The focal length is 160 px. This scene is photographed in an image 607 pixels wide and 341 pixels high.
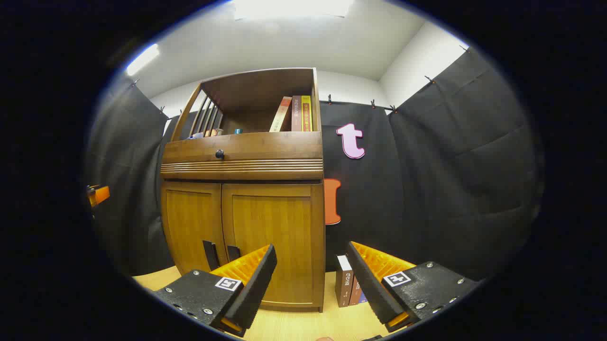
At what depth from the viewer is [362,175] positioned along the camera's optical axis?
894 millimetres

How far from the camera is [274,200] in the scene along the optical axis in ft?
1.263

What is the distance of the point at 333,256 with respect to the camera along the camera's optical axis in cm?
78.0

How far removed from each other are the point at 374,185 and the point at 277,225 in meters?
0.717

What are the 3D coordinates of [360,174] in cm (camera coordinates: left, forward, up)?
(-34.4, 89.5, -0.7)

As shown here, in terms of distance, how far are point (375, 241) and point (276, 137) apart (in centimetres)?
87.9

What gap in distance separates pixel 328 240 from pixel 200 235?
2.245 feet

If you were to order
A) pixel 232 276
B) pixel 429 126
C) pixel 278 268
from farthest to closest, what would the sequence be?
1. pixel 429 126
2. pixel 278 268
3. pixel 232 276

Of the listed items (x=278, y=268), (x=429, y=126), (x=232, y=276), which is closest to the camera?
(x=232, y=276)

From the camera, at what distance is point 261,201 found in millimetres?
384

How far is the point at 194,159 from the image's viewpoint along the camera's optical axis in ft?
1.248

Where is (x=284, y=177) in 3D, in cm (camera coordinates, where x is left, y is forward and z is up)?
(5.0, 38.3, -1.0)

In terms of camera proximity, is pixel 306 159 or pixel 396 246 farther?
pixel 396 246

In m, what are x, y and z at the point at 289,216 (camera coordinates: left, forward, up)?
(0.039, 0.378, -0.124)

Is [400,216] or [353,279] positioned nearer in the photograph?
[353,279]

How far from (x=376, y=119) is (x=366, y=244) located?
1014mm

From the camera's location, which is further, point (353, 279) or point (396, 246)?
point (396, 246)

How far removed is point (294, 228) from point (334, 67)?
257.3cm

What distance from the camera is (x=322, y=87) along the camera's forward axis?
1.730m

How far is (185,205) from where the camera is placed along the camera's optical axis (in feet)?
1.186

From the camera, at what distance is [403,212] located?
814 mm

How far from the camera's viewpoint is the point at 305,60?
1.690 metres

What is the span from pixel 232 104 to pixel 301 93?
1.421 feet
